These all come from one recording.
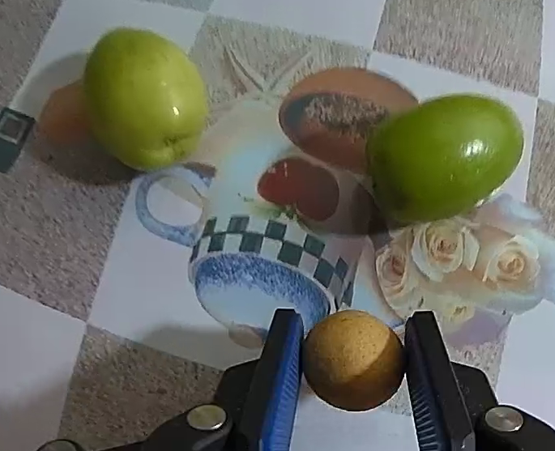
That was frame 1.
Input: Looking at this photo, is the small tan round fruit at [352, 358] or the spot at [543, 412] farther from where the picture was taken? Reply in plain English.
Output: The spot at [543, 412].
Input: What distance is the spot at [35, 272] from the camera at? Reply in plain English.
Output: Looks like 157 mm.
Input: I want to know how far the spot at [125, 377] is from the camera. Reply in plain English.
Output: It's roughly 148 mm from the lens.
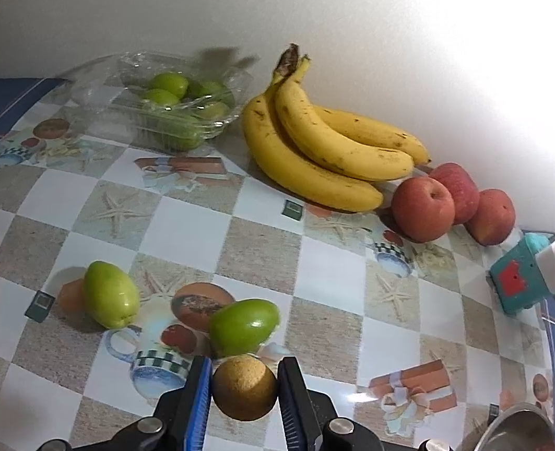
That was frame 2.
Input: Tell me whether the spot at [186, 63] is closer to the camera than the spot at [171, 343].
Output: No.
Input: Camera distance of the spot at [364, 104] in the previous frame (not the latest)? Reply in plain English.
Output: Looks like 168 mm.
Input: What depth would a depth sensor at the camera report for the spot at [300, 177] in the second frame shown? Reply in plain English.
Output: It's roughly 312 mm from the lens.
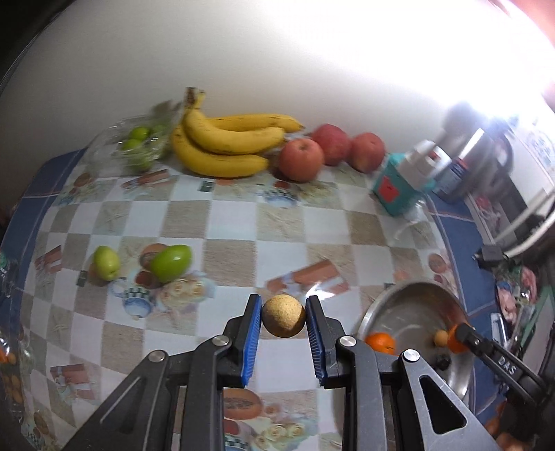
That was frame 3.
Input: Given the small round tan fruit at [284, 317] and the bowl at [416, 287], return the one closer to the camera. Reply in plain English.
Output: That's the small round tan fruit.
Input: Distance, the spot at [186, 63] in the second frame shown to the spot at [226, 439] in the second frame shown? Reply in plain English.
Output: approx 414 mm
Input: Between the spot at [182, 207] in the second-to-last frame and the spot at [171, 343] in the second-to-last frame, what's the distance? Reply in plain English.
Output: About 123 mm apart.
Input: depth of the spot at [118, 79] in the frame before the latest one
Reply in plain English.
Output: Around 343 mm.
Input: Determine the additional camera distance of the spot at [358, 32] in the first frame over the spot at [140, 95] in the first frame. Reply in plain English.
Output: 40 mm, approximately.
